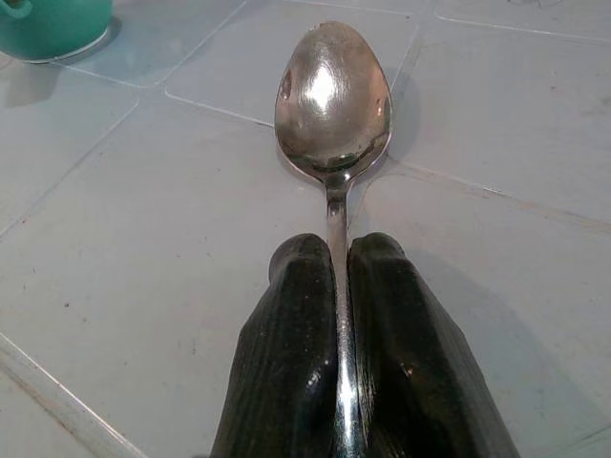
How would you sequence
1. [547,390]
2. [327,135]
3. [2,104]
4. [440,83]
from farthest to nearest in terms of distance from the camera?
1. [2,104]
2. [440,83]
3. [327,135]
4. [547,390]

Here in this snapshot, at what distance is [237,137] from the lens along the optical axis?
14.8 cm

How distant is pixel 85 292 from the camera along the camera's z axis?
11.4 cm

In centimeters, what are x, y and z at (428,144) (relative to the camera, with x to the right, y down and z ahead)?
(4.3, -2.7, 13.2)

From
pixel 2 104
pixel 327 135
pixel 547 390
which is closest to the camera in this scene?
pixel 547 390

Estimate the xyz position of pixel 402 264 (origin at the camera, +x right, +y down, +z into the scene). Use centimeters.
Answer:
(2.0, 0.9, 7.9)

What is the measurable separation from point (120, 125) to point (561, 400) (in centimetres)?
17.8

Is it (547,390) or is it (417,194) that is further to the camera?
(417,194)

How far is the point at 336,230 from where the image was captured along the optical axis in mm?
118

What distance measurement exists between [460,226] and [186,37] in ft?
0.594

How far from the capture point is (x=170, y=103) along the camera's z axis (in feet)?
0.563

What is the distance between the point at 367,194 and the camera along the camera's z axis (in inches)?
4.84

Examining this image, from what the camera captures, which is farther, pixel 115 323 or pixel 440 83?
pixel 440 83

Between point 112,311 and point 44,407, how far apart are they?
0.088ft

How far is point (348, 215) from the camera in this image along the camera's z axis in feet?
0.394

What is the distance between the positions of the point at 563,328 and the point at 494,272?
0.020m

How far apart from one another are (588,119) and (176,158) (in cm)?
15.0

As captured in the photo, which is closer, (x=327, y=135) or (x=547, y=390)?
(x=547, y=390)

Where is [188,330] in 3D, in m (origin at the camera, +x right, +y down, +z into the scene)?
(-0.031, 0.029, 0.102)

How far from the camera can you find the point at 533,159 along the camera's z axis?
0.125 m

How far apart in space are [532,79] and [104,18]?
21.5 centimetres

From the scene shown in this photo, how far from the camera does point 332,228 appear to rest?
11.8 centimetres

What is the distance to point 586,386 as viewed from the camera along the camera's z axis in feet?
0.270
